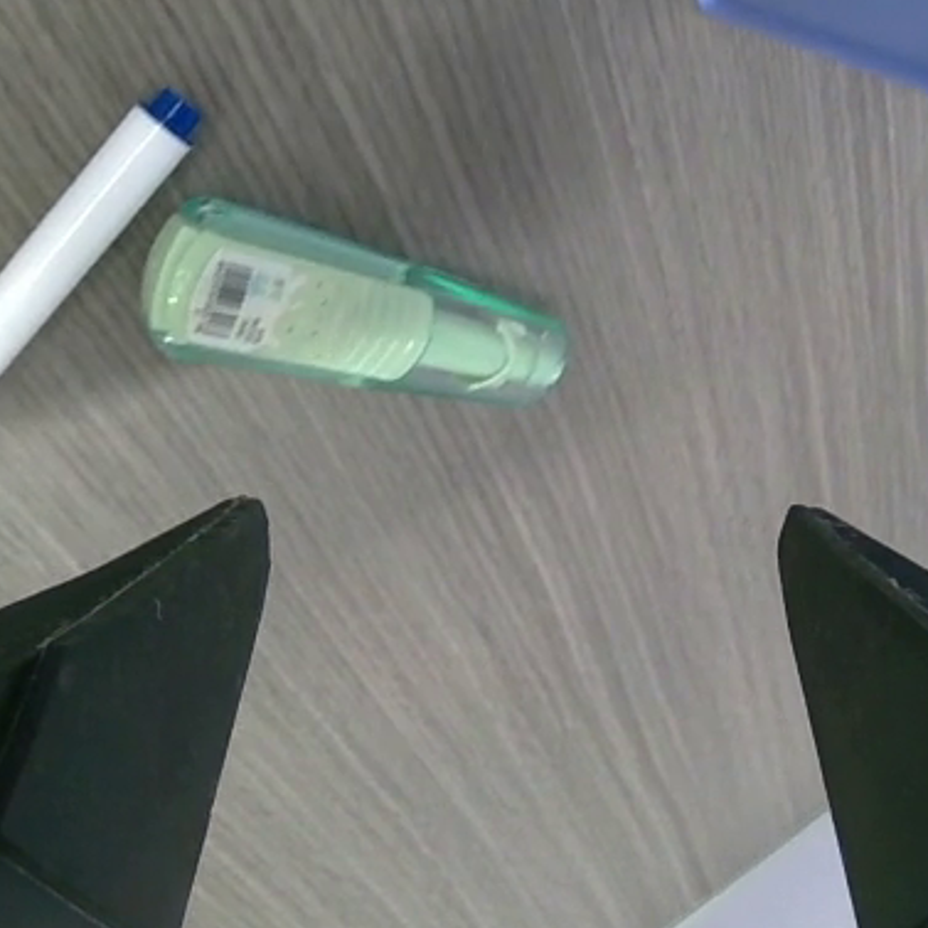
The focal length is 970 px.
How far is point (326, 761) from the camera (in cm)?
24.3
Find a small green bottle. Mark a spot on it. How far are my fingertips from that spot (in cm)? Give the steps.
Where the fingertips would meet: at (517, 519), depth ≈ 14.9 cm
Small green bottle: at (254, 291), depth ≈ 15.9 cm
Ahead = object depth - fingertip depth = 15.9 - 14.9 = 1.0 cm
Right of the fingertips ≈ -4.4 cm
Down from the fingertips ≈ -3.6 cm
Straight-line distance = sqrt(ahead^2 + right^2 + down^2) = sqrt(1.0^2 + (-4.4)^2 + (-3.6)^2) = 5.8 cm
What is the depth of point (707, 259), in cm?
22.3
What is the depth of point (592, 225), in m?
0.203
